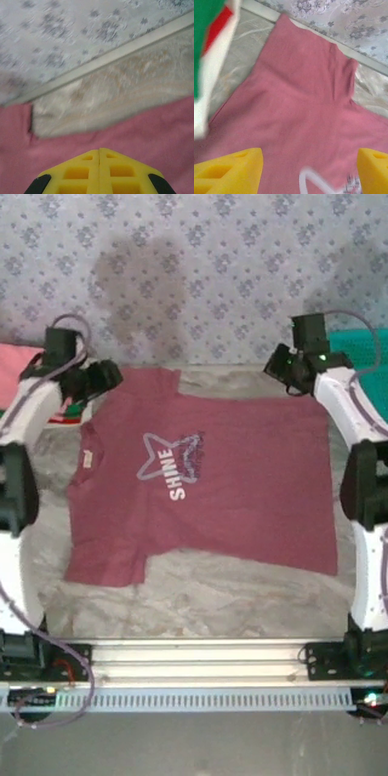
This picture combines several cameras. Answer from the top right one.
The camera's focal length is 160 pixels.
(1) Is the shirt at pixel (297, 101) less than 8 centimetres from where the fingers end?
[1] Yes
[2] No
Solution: 2
